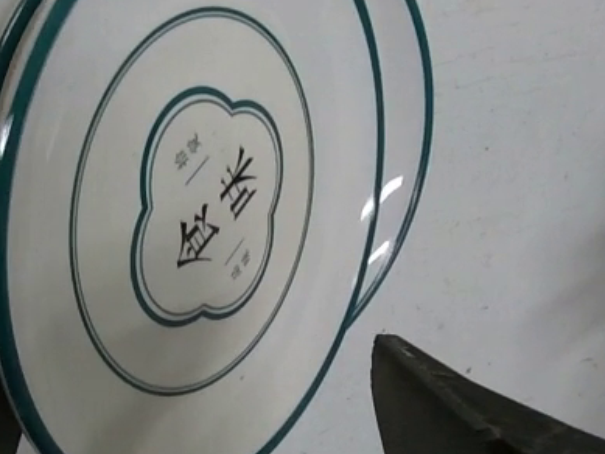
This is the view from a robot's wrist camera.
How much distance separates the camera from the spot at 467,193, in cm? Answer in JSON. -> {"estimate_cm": 32.5}
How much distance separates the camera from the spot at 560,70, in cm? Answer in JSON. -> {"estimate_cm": 34.6}
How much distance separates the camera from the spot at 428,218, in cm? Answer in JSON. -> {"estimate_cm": 31.0}
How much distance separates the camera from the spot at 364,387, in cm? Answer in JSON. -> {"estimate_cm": 31.9}
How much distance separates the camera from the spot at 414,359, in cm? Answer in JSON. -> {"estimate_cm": 12.4}
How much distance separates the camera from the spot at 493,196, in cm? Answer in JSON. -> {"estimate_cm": 34.2}
